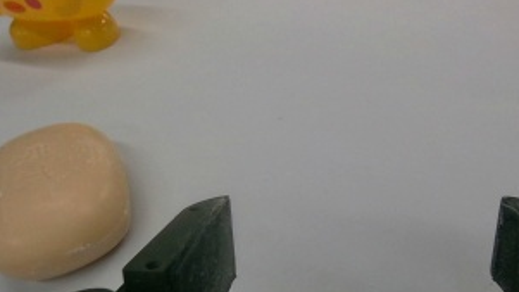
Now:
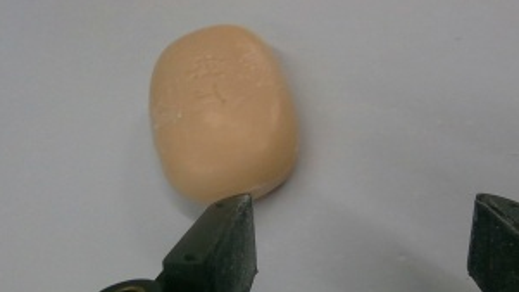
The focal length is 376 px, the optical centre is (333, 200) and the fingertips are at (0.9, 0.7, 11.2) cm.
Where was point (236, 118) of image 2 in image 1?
[60, 189]
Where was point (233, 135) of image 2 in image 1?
[55, 203]
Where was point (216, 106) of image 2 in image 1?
[41, 182]
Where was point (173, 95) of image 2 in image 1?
out of view
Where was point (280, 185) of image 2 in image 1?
[112, 250]
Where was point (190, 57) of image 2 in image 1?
[22, 148]
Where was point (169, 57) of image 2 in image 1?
[2, 152]
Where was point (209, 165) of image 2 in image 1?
[26, 233]
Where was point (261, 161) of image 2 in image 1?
[84, 224]
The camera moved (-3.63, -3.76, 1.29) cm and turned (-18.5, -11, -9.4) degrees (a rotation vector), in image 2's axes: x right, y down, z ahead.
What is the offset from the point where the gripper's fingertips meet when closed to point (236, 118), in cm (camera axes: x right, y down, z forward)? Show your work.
In image 1: (60, 189)
Lens distortion: small
With the camera's turn undone = (60, 189) rotated by (18.5, 11, 9.4) degrees = (157, 32)
Disparity in y = 32 - 118 = -86 px
Pixels from centre = 32 - 200 = -168 px
Depth = (focal length × move down - pixels from centre × move ahead) / disparity = (376 × (-3.76) - (-168) × 1.29) / (-86) = (-1413.76 - (-216.72)) / (-86) = -1197.04 / (-86) = 13.9 cm
Right of the camera = (x - centre x) × depth / focal length = (236 - 333) × 13.9 / 376 = -3.6 cm
Down from the camera = (y - centre y) × depth / focal length = (118 - 200) × 13.9 / 376 = -3.0 cm
From the fingertips = (right, down, depth) - fingertips = (-3.6, -3.0, 13.9) - (0.9, 0.7, 11.2) = (-4.5, -3.7, 2.7) cm
Between the fingers? no
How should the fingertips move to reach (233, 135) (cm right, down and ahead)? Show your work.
In image 1: (55, 203)
Lens distortion: small
With the camera's turn undone = (55, 203) rotated by (18.5, 11, 9.4) degrees = (153, 46)
Disparity in y = 46 - 135 = -89 px
Pixels from centre = 46 - 200 = -154 px
Depth = (focal length × move down - pixels from centre × move ahead) / disparity = (376 × (-3.76) - (-154) × 1.29) / (-89) = (-1413.76 - (-198.66)) / (-89) = -1215.1 / (-89) = 13.7 cm
Right of the camera = (x - centre x) × depth / focal length = (233 - 333) × 13.7 / 376 = -3.6 cm
Down from the camera = (y - centre y) × depth / focal length = (135 - 200) × 13.7 / 376 = -2.4 cm
From the fingertips = (right, down, depth) - fingertips = (-3.6, -2.4, 13.7) - (0.9, 0.7, 11.2) = (-4.5, -3.1, 2.5) cm
Between the fingers? no
